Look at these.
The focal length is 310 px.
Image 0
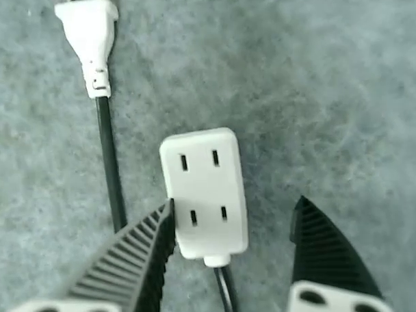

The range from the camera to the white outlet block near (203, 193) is 4.8 inches.
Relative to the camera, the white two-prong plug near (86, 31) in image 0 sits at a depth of 5.1 inches.
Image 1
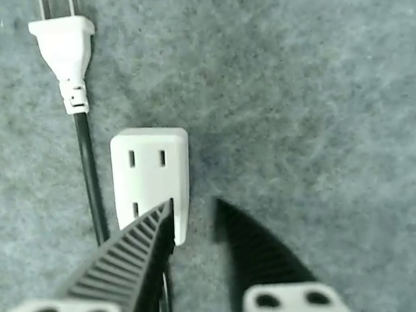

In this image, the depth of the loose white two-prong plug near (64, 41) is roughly 5.0 inches.
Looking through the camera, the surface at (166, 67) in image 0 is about 5.5 inches away.
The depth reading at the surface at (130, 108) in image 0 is 5.5 inches.
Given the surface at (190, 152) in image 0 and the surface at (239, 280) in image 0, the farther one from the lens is the surface at (239, 280) in image 0.
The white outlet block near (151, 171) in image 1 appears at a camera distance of 5.1 inches.
